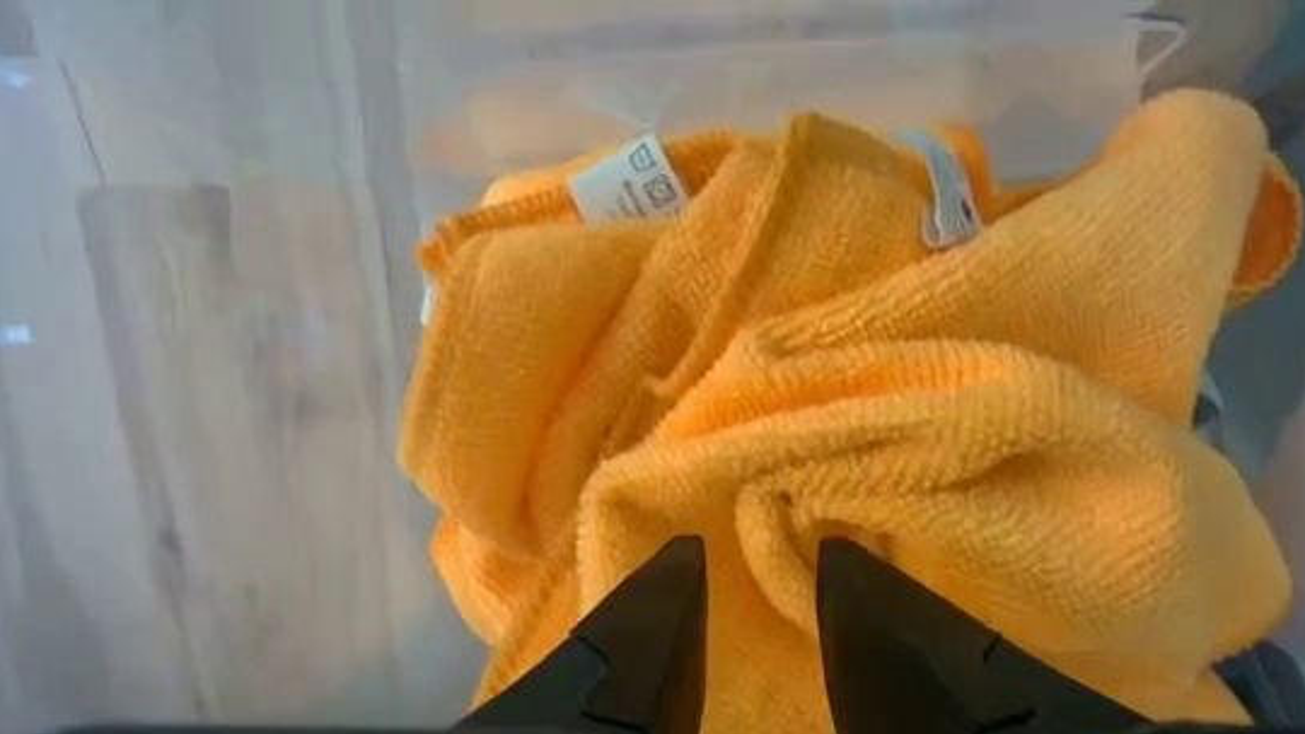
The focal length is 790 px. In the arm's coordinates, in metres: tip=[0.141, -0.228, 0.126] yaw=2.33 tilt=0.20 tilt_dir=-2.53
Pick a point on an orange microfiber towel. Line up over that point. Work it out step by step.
Orange microfiber towel: at (745, 375)
Going straight down, the gripper lands at: (771, 578)
Offset right in the picture ~ -0.003 m
Offset up in the picture ~ 0.028 m
Picture right, in the arm's axes = (cos(yaw), sin(yaw)) = (cos(2.33), sin(2.33)) = (-0.688, 0.725)
Picture up, in the arm's axes = (-sin(yaw), cos(yaw)) = (-0.725, -0.688)
Move = offset right * picture right + offset up * picture up = -0.003 * (-0.688, 0.725) + 0.028 * (-0.725, -0.688) = (-0.018, -0.021) m
New position = tip + move = (0.141, -0.228) + (-0.018, -0.021) = (0.123, -0.249) m
Distance to move = sqrt((-0.018)**2 + (-0.021)**2) = 0.028 m
Lined up before the move (within 0.02 m)? 0.028 >= 0.02, so no
